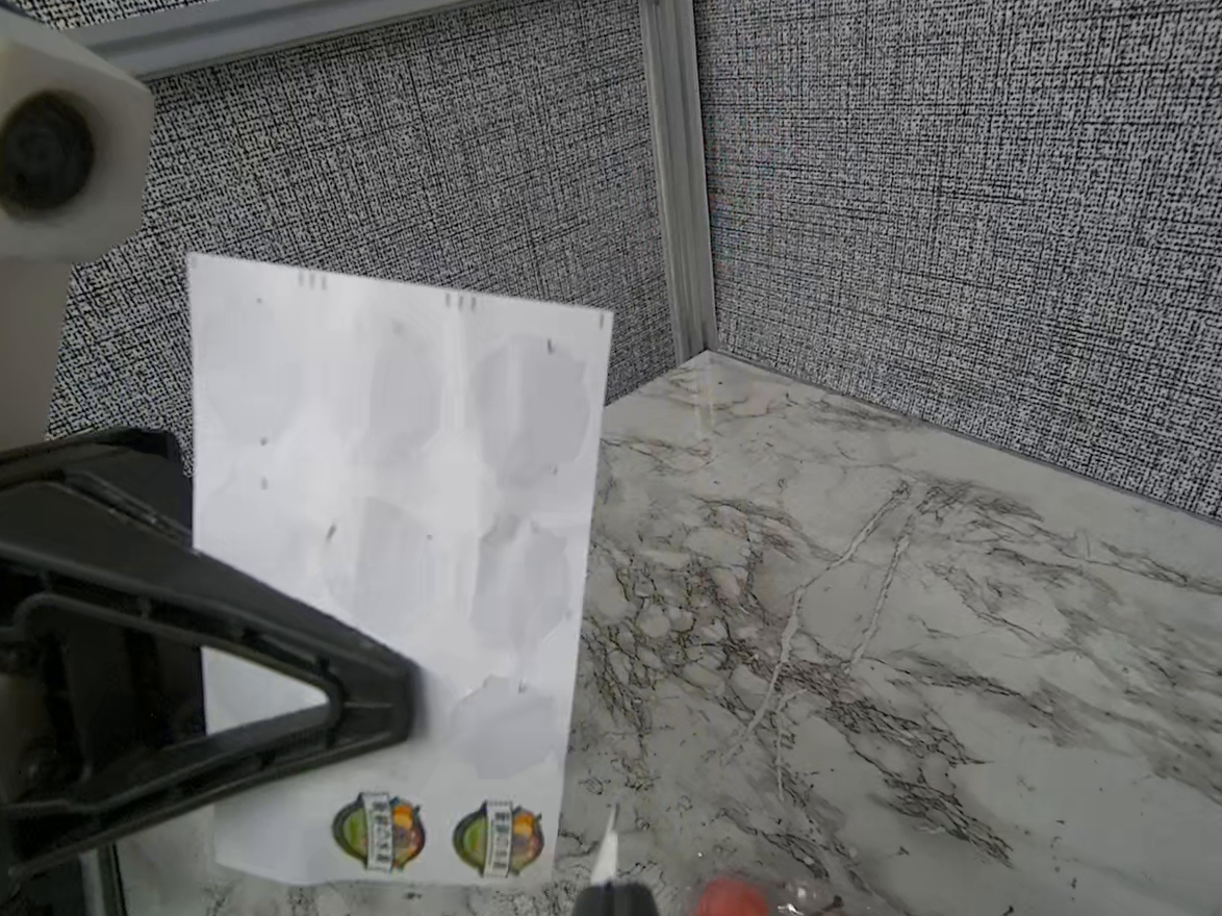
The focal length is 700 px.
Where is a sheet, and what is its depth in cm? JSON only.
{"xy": [398, 534], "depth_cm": 12.5}
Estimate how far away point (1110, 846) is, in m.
0.359
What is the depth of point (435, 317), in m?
0.119
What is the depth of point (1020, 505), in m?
0.570
